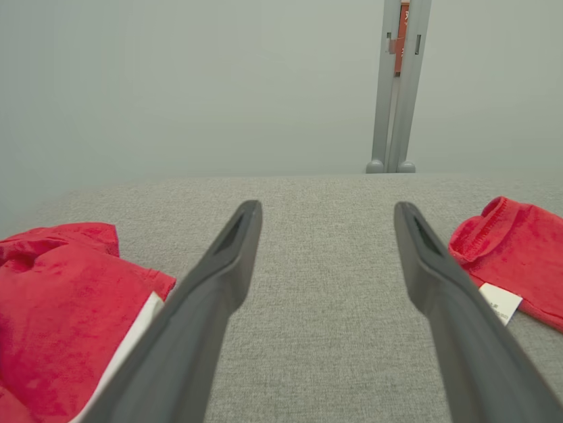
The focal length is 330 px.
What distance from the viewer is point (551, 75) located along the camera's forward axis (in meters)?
0.586

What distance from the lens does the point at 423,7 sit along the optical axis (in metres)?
0.547

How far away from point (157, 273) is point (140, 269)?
11 mm

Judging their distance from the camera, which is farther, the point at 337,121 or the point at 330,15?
the point at 337,121

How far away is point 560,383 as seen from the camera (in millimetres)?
174

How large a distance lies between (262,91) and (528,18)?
51.4 cm

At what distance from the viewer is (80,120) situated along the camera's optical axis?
702 mm

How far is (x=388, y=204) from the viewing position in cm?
33.7

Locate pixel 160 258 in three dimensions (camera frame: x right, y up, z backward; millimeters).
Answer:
(-101, -39, -294)

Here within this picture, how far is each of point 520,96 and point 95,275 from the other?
2.533ft

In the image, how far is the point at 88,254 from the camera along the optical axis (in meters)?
0.199

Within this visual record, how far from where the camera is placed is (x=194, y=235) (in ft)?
1.037

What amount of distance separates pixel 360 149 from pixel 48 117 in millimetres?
647

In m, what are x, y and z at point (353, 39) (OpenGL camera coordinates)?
(0.134, 0.322, -0.592)

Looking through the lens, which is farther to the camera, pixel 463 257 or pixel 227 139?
pixel 227 139

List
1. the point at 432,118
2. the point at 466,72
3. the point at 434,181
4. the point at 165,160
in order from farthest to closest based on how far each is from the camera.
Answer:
the point at 165,160, the point at 432,118, the point at 466,72, the point at 434,181

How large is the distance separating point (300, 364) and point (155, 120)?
0.628 metres

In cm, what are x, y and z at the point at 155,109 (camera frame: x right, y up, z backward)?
(-25.1, 20.5, -68.4)

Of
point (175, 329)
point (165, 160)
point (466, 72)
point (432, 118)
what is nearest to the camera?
point (175, 329)

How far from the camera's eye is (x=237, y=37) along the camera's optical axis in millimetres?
602

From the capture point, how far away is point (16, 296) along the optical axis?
176 millimetres

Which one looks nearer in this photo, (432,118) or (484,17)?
(484,17)

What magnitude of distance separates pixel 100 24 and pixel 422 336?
2.310 ft
